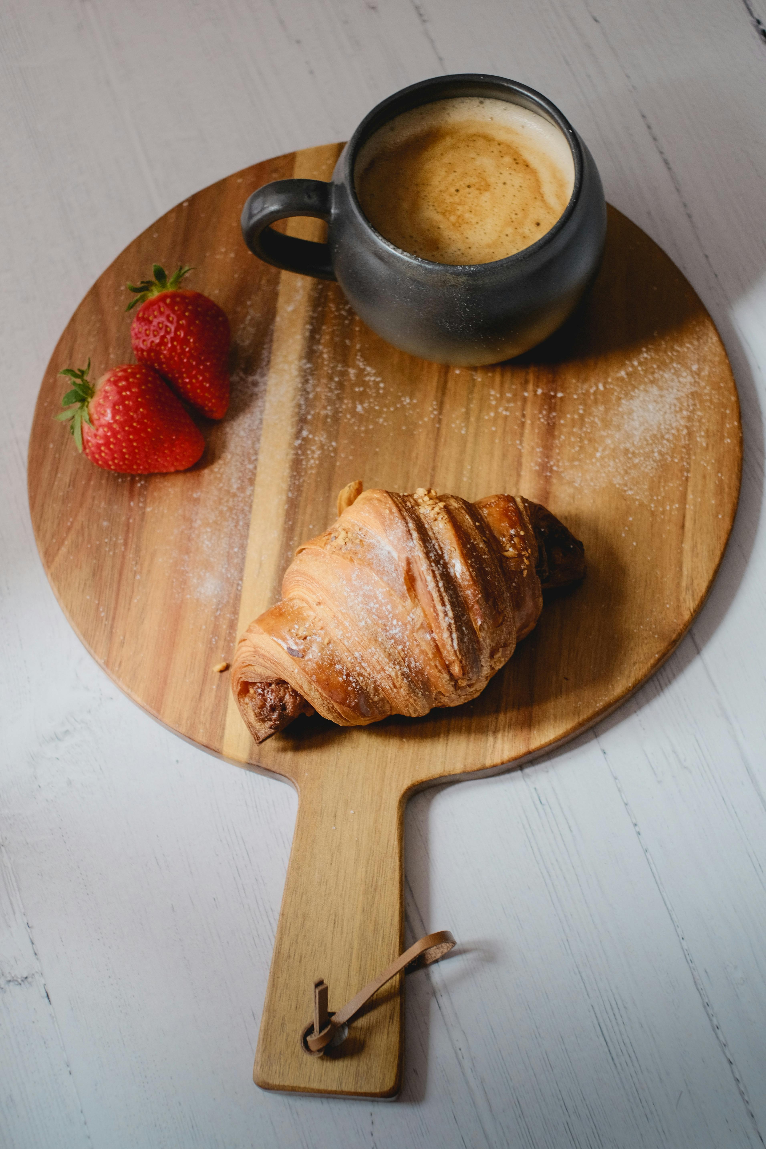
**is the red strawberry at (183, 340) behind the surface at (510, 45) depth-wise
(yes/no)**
No.

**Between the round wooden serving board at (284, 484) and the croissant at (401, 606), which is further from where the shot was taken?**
The round wooden serving board.

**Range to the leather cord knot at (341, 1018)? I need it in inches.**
About 16.4 in.

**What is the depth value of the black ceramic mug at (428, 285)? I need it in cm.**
About 43.4 cm.

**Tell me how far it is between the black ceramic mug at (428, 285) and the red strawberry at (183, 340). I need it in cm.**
About 9.9 cm.

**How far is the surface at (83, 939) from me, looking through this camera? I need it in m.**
About 0.473 m.

